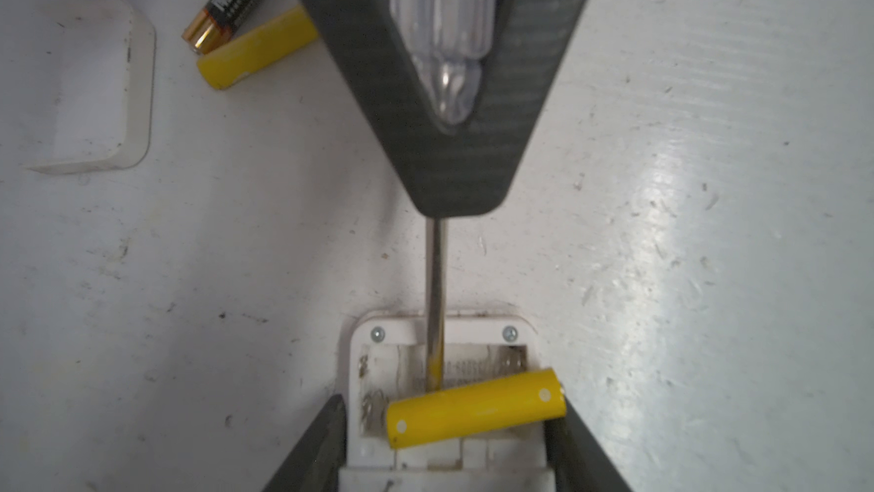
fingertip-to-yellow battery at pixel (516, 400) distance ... 1 inch.
